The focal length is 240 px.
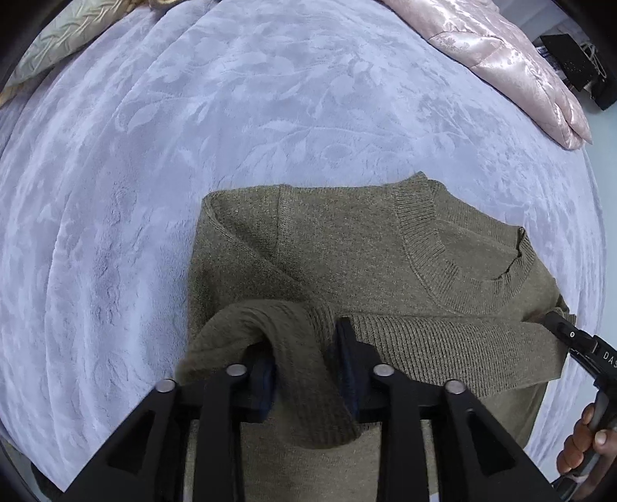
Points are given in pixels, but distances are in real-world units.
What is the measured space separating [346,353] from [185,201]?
128mm

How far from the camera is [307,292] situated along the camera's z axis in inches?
5.31

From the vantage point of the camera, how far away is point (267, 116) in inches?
5.64

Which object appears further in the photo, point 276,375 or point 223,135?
point 223,135

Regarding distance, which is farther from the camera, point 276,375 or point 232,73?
point 232,73

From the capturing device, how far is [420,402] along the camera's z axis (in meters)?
0.062

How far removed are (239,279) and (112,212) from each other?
108 mm

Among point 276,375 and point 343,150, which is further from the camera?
point 343,150

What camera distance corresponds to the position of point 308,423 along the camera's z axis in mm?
83

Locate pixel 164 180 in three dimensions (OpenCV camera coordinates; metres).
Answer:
(-0.097, -0.056, 0.131)

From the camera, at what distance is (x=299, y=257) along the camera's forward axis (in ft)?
0.454

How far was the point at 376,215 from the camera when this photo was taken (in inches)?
5.69

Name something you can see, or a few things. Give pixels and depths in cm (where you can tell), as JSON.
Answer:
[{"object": "olive knitted sweater", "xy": [347, 247], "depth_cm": 14.3}, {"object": "pink satin quilted jacket", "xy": [501, 50]}, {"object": "lilac bedspread", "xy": [154, 154], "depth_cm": 12.8}]

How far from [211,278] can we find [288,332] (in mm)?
59

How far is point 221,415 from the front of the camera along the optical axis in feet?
0.179

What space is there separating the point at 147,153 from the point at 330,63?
16.4cm

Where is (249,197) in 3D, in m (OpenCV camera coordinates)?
(-0.035, -0.038, 0.133)

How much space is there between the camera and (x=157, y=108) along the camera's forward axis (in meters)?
0.126
